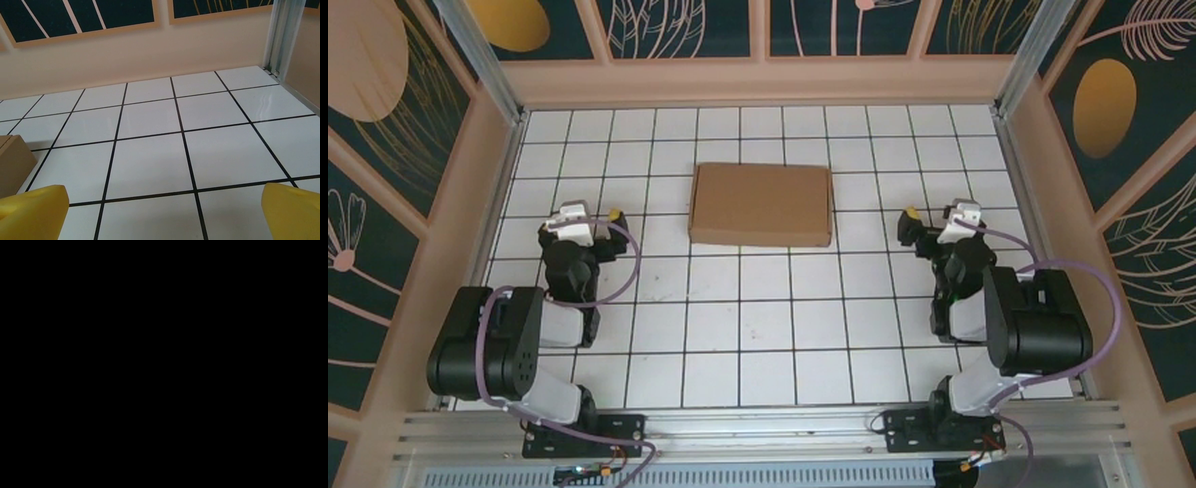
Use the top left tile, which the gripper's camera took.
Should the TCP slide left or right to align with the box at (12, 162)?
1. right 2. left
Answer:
2
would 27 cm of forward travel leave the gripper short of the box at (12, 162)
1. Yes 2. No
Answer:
2
